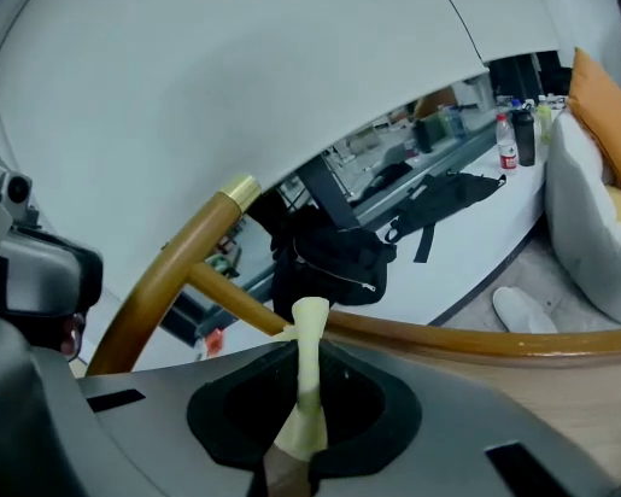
### What's the distance to the surface at (311, 383) from the camera position in mm? Just the number.
91

### What depth does the camera see the surface at (375, 193) at in mm? Just the number.
809

### Find the depth of the surface at (441, 293). Report lengths in mm. Just the number.
482

### Is it the surface at (380, 221) or the surface at (245, 223) that's farther from the camera?
surface at (245, 223)

### What's the distance from my viewpoint to the surface at (339, 150) in mm? Just the number.
3809

### How far off is the surface at (224, 148) from whoever took this picture in mm? Just the number.
396

### how far between the surface at (311, 383) and the surface at (224, 148)
Report lengths in mm. Just the number.
494

